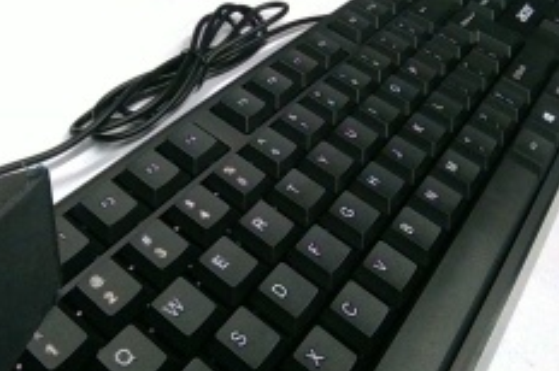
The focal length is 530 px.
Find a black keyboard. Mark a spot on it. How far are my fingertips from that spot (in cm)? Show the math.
Where the fingertips would meet: pixel (309, 186), depth ≈ 11.4 cm
Black keyboard: pixel (295, 244), depth ≈ 17.1 cm
Ahead = object depth - fingertip depth = 17.1 - 11.4 = 5.7 cm
Right of the fingertips ≈ 0.0 cm
Down from the fingertips ≈ 2.3 cm
Distance = √(ahead² + right² + down²) = √(5.7² + 0.0² + 2.3²) = 6.1 cm
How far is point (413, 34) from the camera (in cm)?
25.6
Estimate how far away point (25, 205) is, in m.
0.078
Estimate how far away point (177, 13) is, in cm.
28.3
